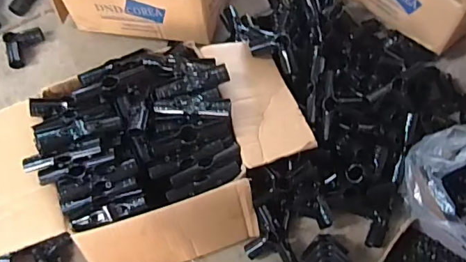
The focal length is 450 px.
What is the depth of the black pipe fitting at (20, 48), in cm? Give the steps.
Opposite edges: (5, 49), (45, 39)
Actual size ≈ 9.0 cm
Apparent size = √((45 - 5)² + (49 - 39)²) = 41 px
Depth = focal length × actual size / apparent size = 450 × 9.0 / 41 = 98.8 cm
